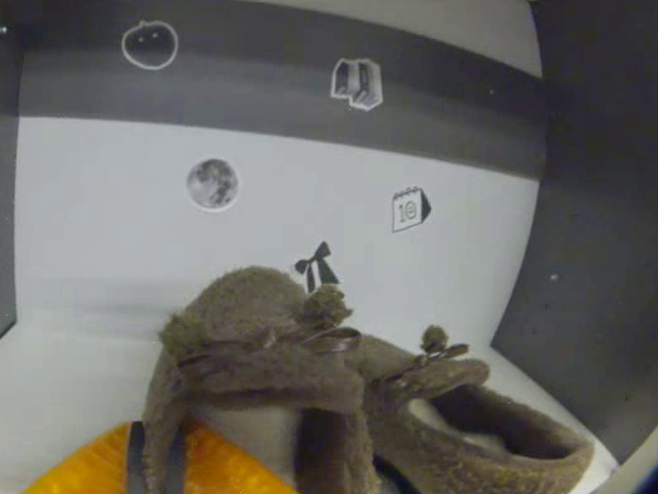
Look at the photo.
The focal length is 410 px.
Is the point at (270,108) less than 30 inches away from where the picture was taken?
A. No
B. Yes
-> B.
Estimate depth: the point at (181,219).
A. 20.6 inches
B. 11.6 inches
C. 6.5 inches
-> B.
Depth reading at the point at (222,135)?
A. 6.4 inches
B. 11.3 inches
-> B.
